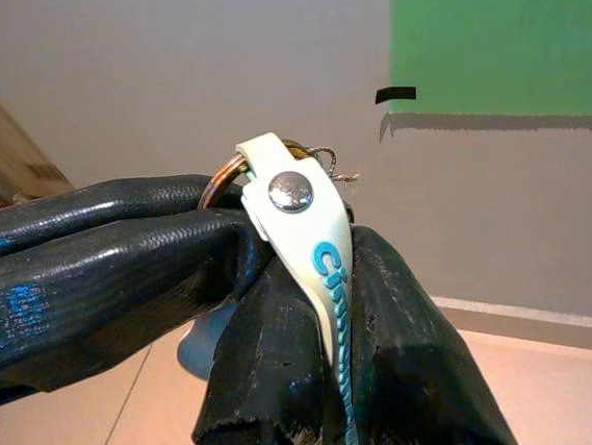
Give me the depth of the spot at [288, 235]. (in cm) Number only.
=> 7.3
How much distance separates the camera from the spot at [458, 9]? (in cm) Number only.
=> 37.6
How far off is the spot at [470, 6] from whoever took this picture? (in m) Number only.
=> 0.371
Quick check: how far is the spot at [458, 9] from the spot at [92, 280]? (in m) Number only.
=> 0.414
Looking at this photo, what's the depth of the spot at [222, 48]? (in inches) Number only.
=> 19.4
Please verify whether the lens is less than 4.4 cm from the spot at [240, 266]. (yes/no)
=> no
